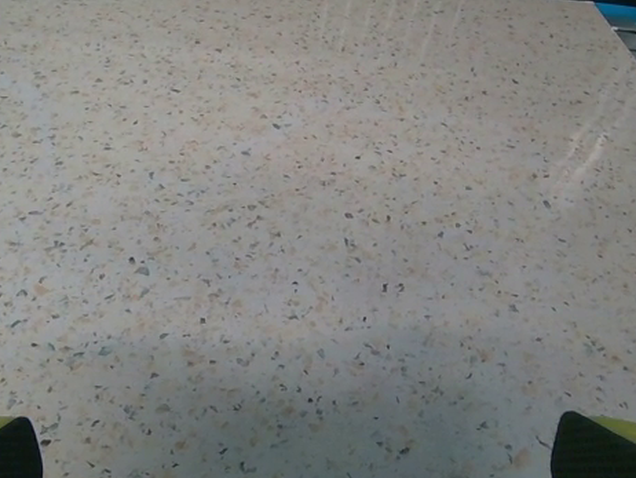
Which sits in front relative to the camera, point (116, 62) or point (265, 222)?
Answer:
Point (265, 222)
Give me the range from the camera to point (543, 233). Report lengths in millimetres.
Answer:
252 millimetres
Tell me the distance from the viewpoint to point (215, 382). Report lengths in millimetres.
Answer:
180 millimetres
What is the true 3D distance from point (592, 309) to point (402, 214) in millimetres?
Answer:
87 millimetres
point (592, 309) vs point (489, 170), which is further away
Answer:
Point (489, 170)
